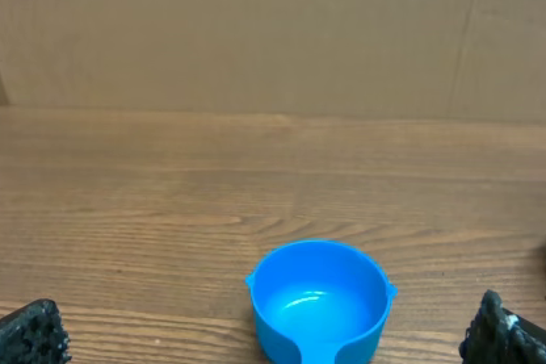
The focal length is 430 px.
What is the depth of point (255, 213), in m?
0.415
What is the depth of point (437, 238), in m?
0.378
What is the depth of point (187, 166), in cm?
49.8
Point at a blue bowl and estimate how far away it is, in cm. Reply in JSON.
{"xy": [322, 291], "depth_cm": 30.8}
